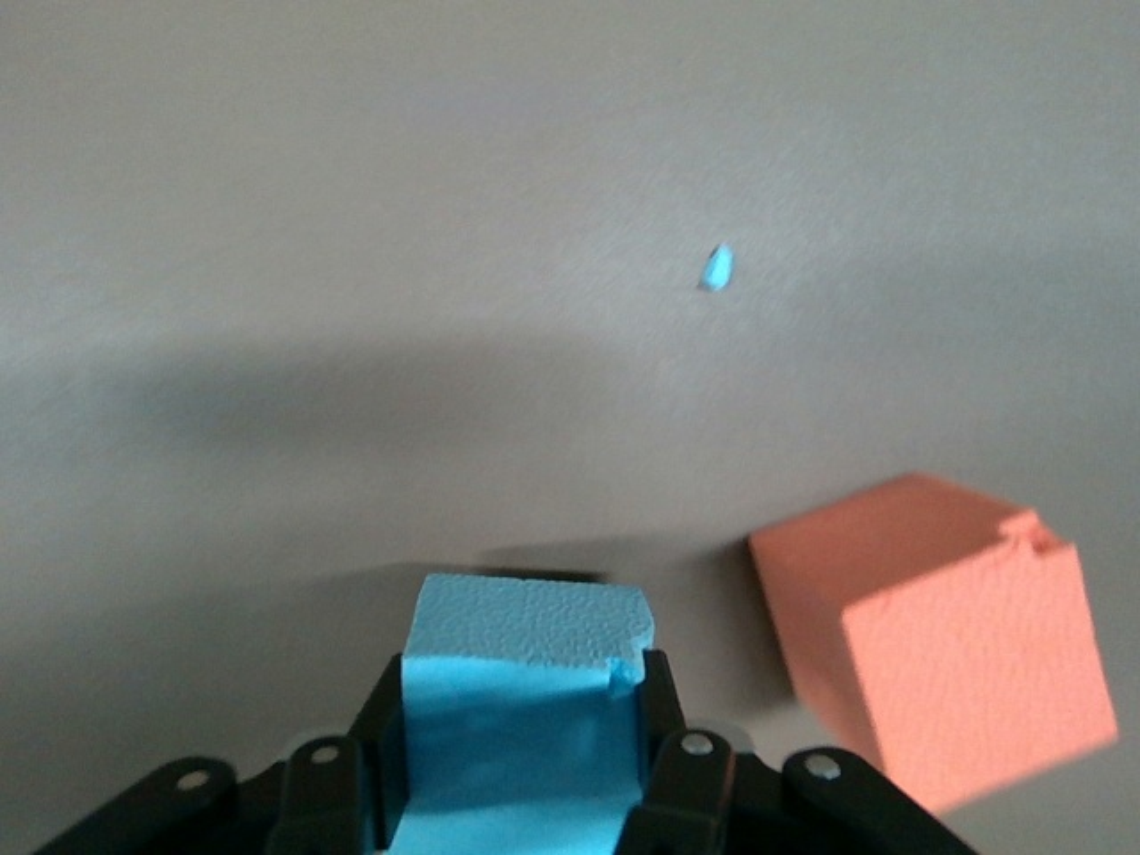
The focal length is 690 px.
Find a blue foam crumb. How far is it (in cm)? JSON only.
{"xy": [716, 269], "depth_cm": 20.1}
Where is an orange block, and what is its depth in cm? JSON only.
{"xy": [934, 631], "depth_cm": 16.4}
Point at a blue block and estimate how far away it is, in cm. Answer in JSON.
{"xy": [524, 704], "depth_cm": 13.5}
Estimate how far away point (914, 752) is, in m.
0.168
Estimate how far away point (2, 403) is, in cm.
18.9
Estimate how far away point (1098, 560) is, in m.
0.227
